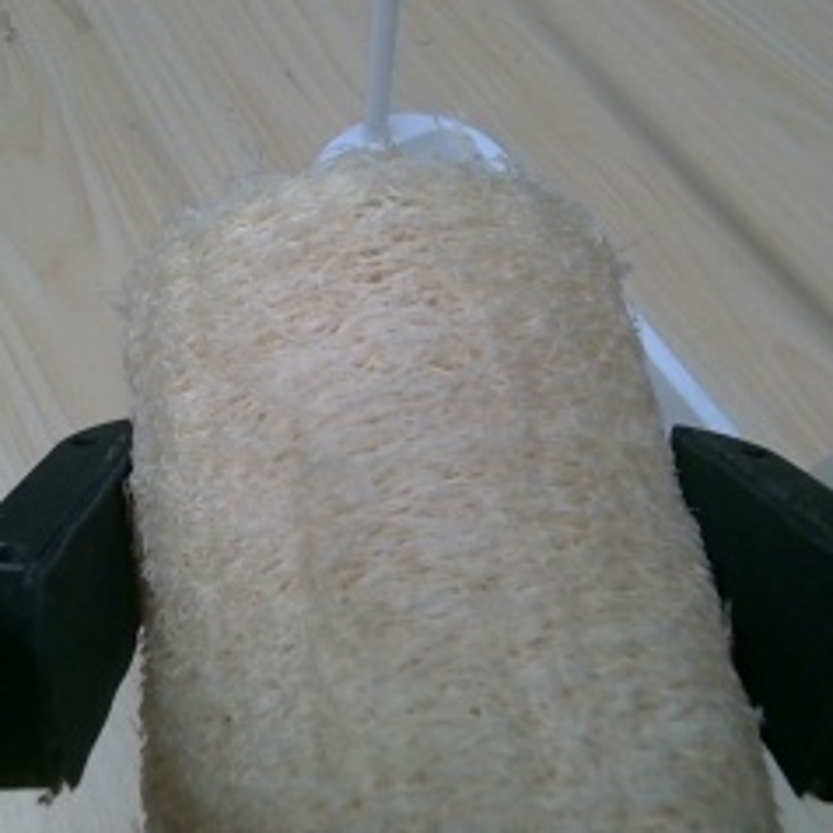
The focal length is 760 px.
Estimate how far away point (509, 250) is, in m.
0.08
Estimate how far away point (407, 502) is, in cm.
6.7
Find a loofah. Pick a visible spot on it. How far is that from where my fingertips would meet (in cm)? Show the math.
Where the fingertips would meet: pixel (391, 457), depth: about 11.2 cm
Loofah: pixel (439, 645), depth: about 6.3 cm
Forward = object depth - fingertip depth = 6.3 - 11.2 = -4.9 cm
Right of the fingertips: about 0.0 cm
Down from the fingertips: about 1.3 cm
Total distance = sqrt(forward^2 + right^2 + down^2) = sqrt((-4.9)^2 + 0.0^2 + 1.3^2) = 5.1 cm
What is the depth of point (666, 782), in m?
0.06
